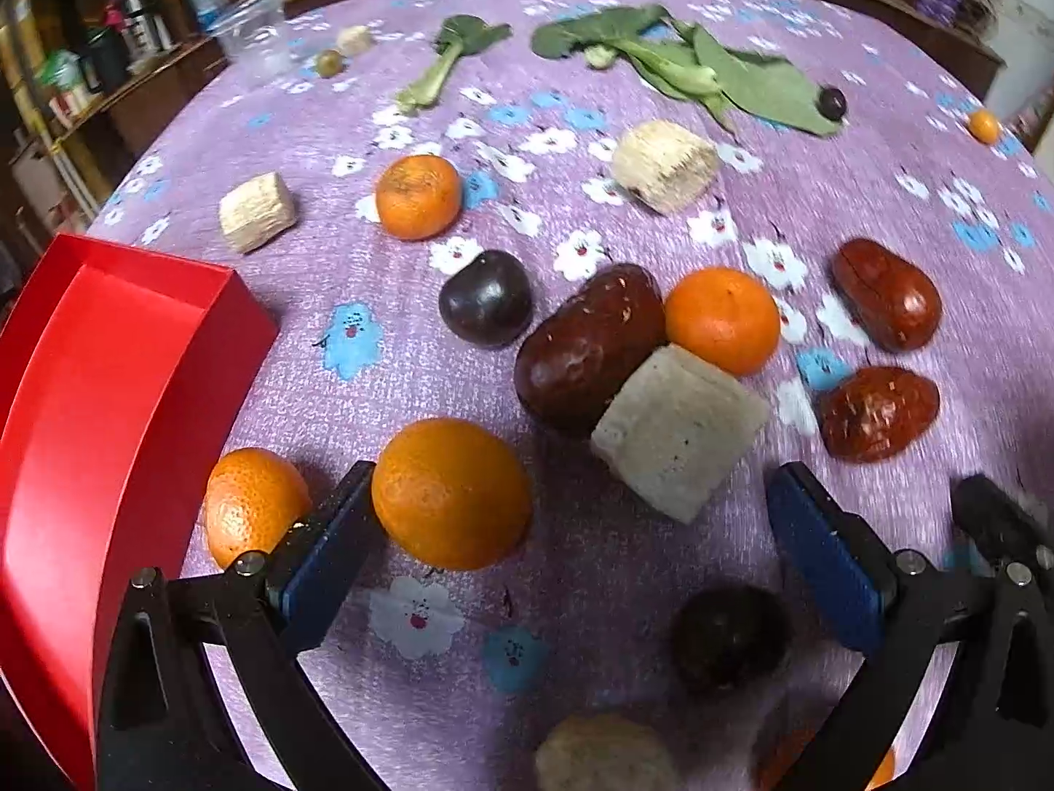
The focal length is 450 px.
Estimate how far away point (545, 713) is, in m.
0.078
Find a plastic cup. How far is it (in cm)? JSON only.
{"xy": [252, 33], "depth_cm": 23.9}
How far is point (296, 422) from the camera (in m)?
0.119
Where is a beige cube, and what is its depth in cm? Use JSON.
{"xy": [677, 427], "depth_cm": 8.9}
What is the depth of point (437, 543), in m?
0.080
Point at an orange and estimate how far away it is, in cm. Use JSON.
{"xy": [450, 489], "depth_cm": 8.0}
